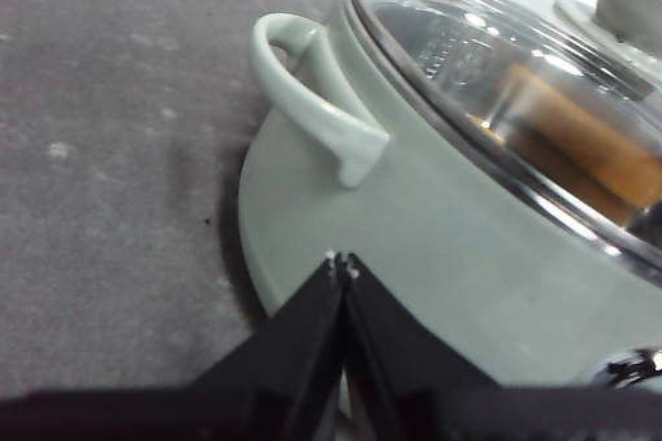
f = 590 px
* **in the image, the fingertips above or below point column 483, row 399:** above
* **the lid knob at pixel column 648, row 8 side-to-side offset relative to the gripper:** right by 5 inches
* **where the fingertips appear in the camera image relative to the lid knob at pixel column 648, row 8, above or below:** below
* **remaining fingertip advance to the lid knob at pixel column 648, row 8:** 5 inches
